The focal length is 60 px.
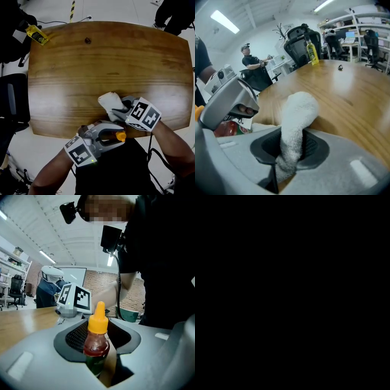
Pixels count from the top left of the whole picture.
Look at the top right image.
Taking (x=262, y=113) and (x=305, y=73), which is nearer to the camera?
(x=262, y=113)

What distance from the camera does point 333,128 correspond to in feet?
0.314

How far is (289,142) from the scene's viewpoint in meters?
0.071

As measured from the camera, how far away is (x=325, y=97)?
6.13 inches

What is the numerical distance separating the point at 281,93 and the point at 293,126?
23.2 centimetres

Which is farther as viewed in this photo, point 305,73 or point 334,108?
point 305,73

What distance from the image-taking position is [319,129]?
0.353 ft

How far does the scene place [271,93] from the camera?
1.145 ft

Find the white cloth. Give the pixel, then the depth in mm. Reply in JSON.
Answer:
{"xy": [296, 125], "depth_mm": 72}

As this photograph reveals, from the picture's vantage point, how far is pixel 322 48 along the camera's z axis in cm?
206.3

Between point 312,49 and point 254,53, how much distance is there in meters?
2.678

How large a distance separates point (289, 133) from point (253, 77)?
3.933ft

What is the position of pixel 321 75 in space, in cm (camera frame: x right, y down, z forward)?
(14.0, -10.7, 25.0)

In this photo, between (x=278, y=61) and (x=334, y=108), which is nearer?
(x=334, y=108)

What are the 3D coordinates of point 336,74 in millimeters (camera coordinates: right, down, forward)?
(190, -98, 204)

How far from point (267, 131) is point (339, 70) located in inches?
13.48

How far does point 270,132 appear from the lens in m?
0.074

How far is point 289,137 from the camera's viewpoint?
0.235ft

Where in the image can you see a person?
(250, 63)
